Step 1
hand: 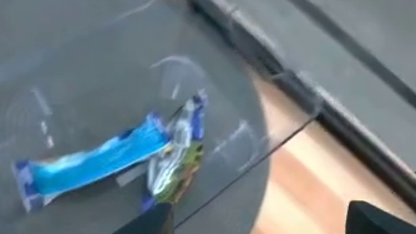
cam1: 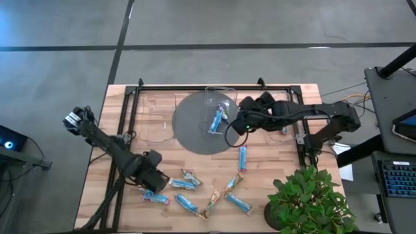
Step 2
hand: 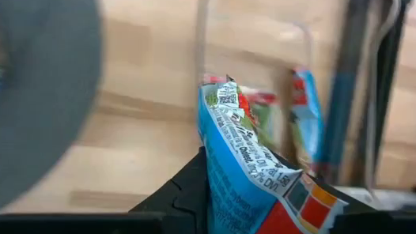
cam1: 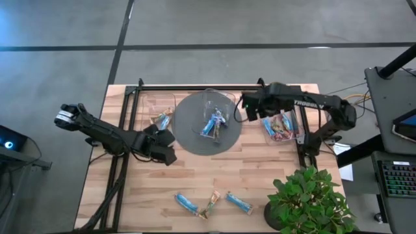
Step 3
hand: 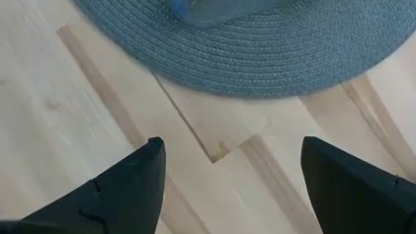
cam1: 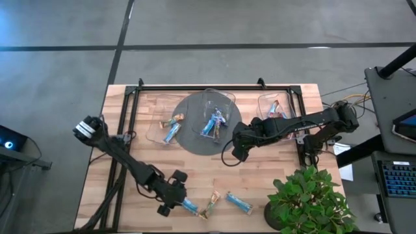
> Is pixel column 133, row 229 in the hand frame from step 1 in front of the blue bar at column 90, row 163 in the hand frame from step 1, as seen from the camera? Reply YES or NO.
YES
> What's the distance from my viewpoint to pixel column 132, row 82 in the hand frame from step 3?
25.4 centimetres
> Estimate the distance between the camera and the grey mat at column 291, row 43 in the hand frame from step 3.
26.2 centimetres
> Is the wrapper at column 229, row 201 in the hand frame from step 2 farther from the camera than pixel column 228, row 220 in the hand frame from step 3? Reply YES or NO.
NO
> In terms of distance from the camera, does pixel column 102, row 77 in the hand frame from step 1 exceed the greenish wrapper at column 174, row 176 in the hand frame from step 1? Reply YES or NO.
YES
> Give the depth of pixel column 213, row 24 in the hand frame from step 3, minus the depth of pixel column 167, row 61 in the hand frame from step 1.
-18.4 centimetres
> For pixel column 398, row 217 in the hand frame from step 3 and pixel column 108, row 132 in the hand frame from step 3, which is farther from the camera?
Pixel column 108, row 132 in the hand frame from step 3
